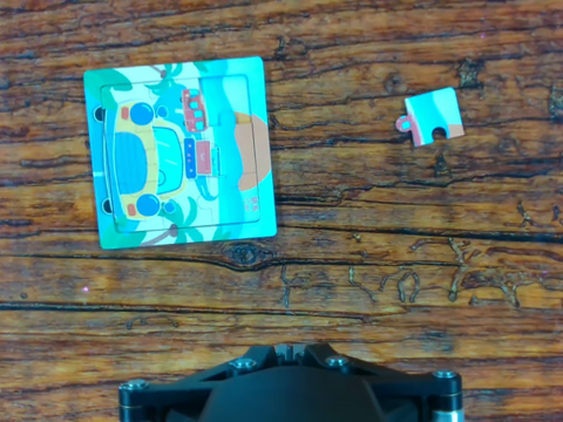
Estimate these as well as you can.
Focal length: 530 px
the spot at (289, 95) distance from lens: 44.3 centimeters
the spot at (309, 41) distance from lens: 43.9 centimeters
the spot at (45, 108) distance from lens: 45.3 centimeters
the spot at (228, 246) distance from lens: 44.9 centimeters
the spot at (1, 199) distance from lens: 45.8 centimeters
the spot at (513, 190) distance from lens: 43.4 centimeters
